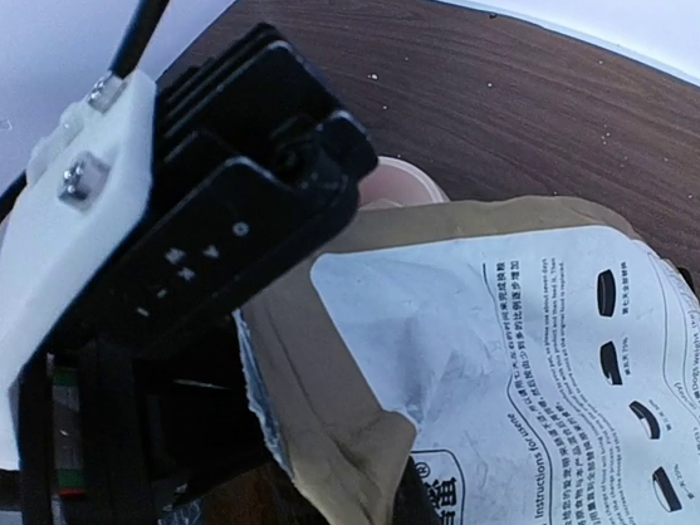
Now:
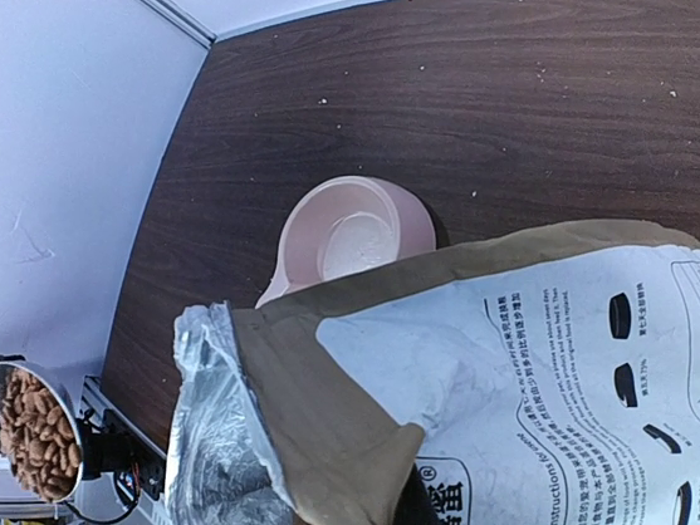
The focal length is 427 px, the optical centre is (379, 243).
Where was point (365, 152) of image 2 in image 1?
[407, 143]
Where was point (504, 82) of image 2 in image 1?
[569, 130]
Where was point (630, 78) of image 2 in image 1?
[682, 172]
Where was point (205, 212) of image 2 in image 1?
hidden
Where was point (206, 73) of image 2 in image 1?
[244, 4]
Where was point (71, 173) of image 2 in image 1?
[65, 47]
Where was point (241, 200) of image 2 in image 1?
hidden
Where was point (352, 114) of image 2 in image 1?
[402, 101]
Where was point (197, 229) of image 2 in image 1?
hidden
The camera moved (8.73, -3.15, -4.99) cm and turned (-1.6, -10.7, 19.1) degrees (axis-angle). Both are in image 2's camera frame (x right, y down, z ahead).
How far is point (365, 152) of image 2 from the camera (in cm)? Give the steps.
Same point in image 1: (407, 143)
Lens distortion: small
Without the rotation = (407, 143) rotated by (1.6, 10.7, -19.1) degrees = (450, 111)
Disparity in x = 450 - 365 = 85 px
Pixels from centre = 450 - 379 = 71 px
Depth = (focal length · move right - pixels from centre · move ahead) / disparity = (427 · 8.73 - 71 · (-4.99)) / 85 = (3727.71 - (-354.29)) / 85 = 4082 / 85 = 48.0 cm
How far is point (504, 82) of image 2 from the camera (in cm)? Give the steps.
Same point in image 1: (569, 130)
Lens distortion: too large to triangulate
Depth ≈ 41.5 cm
